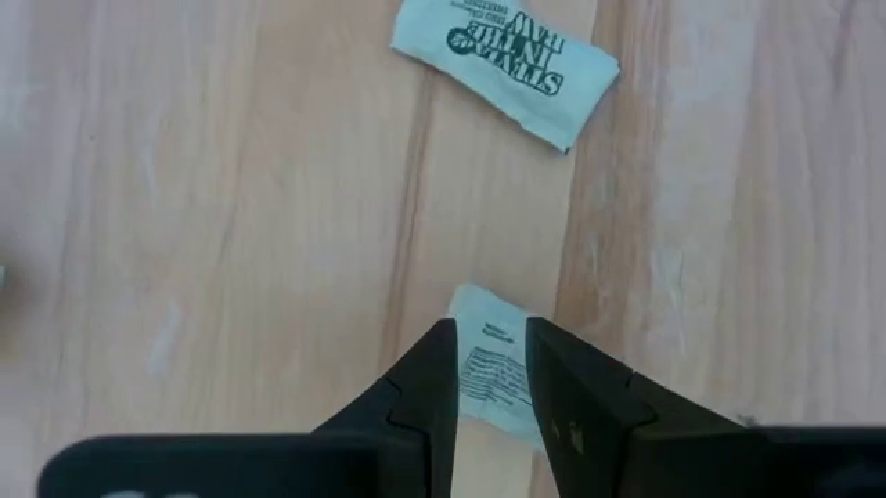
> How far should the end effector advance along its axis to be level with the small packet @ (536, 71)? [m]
0.028 meters.
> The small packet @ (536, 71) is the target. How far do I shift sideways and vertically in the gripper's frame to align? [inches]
Right by 0.5 inches / up by 2.4 inches.
